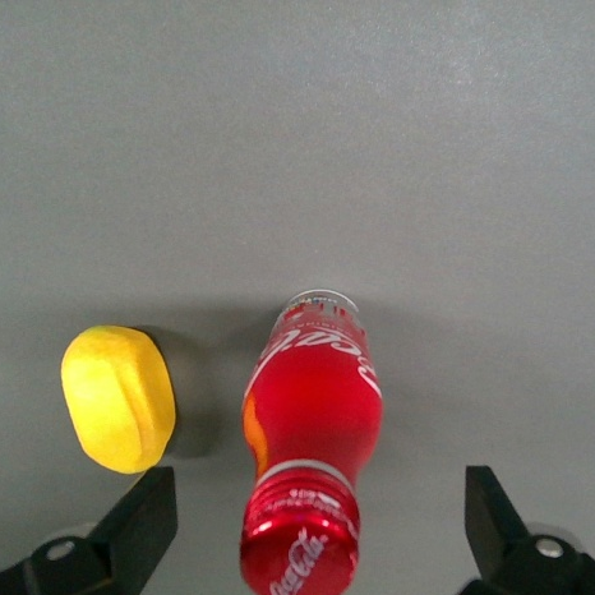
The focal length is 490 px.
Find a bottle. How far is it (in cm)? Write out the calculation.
Location: (312, 401)
Endpoints: (251, 448), (374, 450)
Span in the image = √((374 - 251)² + (450 - 448)²) = 123 px
Physical span ≈ 3.5 cm
Depth = focal length × physical span / span in the image = 490 × 3.5 / 123 = 13.9 cm
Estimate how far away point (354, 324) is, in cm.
22.5
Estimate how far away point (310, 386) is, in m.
0.144
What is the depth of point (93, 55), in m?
0.241
